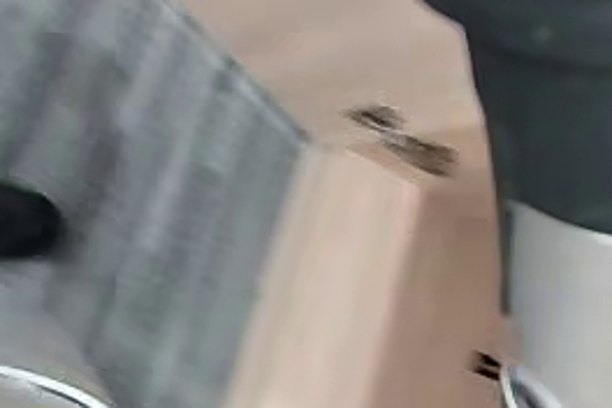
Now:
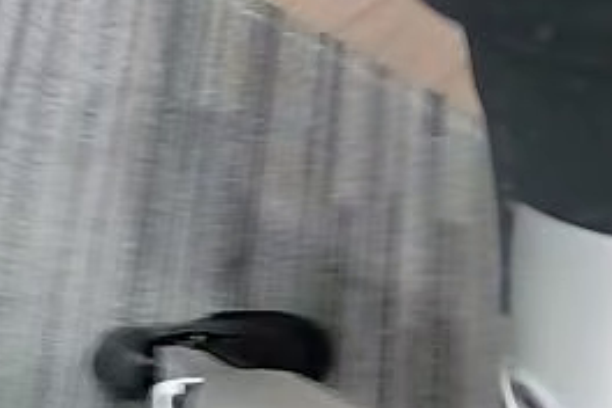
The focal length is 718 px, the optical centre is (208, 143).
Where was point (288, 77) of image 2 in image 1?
out of view
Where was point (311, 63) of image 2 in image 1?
out of view
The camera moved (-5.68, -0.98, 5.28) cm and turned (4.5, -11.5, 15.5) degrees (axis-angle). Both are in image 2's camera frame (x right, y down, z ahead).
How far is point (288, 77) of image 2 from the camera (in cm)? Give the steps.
Same point in image 1: out of view, so can't triangulate
Depth by eye ≈ 61.4 cm
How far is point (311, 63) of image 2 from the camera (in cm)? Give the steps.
Same point in image 1: out of view, so can't triangulate
Depth by eye ≈ 62.1 cm
